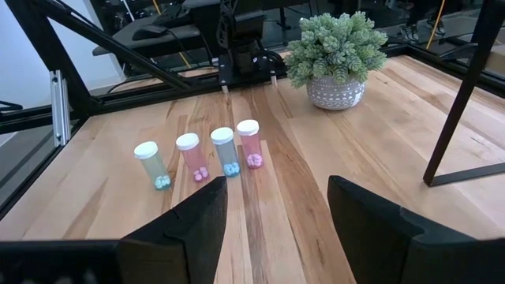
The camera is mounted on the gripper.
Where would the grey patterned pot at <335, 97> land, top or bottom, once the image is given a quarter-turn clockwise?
bottom
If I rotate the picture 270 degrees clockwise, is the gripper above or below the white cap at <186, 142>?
above
